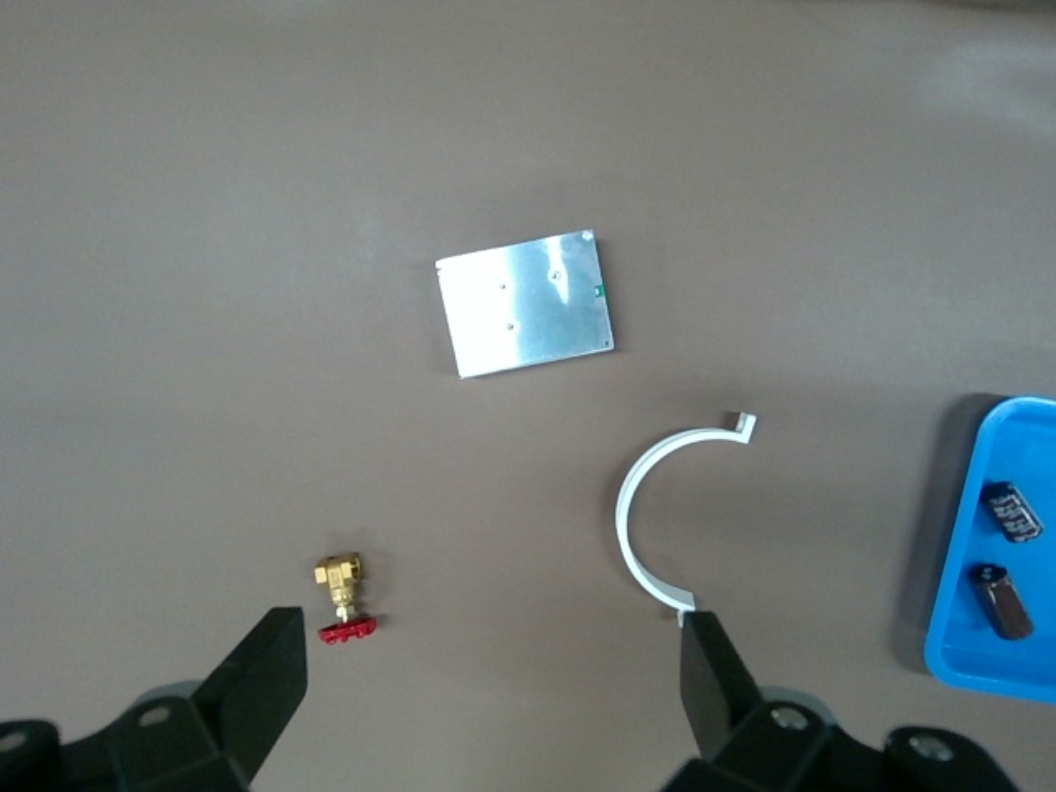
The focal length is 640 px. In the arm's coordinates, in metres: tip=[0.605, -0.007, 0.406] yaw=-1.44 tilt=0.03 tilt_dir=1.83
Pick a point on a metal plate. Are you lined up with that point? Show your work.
Metal plate: pixel (525, 304)
Where the gripper would land: (534, 430)
Offset right in the picture ≈ -0.005 m
Offset up in the picture ≈ 0.110 m
Picture right, in the arm's axes = (cos(yaw), sin(yaw)) = (cos(-1.44), sin(-1.44)) = (0.130, -0.991)
Picture up, in the arm's axes = (-sin(yaw), cos(yaw)) = (0.991, 0.130)
Move = offset right × picture right + offset up × picture up = -0.005 × (0.130, -0.991) + 0.110 × (0.991, 0.130) = (0.108, 0.019) m
Goal = tip + move = (0.605, -0.007) + (0.108, 0.019) = (0.713, 0.012) m
Distance to move = √(0.108² + 0.019²) = 0.110 m
Lined up (within 0.02 m)? 0.110 ≥ 0.02, so no
